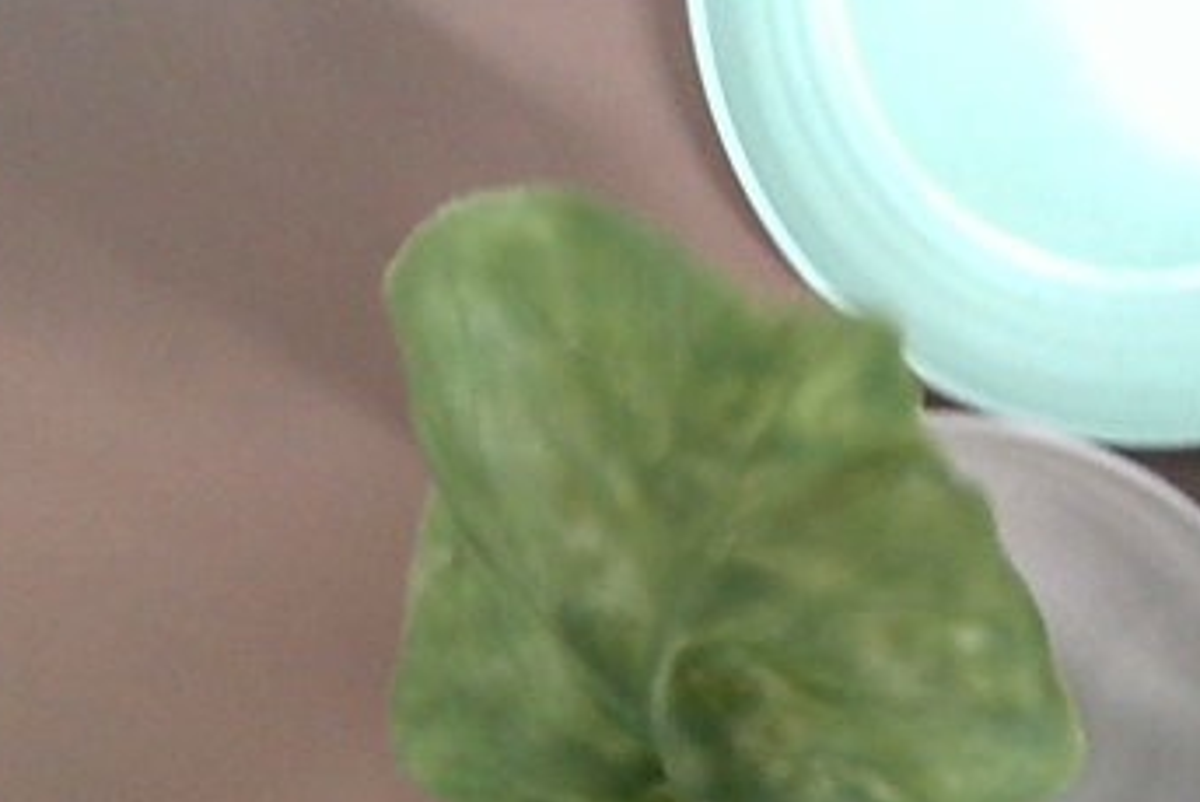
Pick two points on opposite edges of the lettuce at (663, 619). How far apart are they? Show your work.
True size ≈ 7.7 cm
Endpoints: (409, 624), (1042, 614)
Apparent size = √((1042 − 409)² + (624 − 614)²) = 633 px
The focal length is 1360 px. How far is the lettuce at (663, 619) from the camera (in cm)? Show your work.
Depth = focal length × true size ÷ apparent size = 1360 × 7.7 ÷ 633 = 16.5 cm
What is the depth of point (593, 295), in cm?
15.0
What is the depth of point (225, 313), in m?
0.299
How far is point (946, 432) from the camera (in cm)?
29.1
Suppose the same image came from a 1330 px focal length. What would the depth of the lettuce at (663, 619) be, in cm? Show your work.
Depth = focal length × true size ÷ apparent size = 1330 × 7.7 ÷ 633 = 16.2 cm
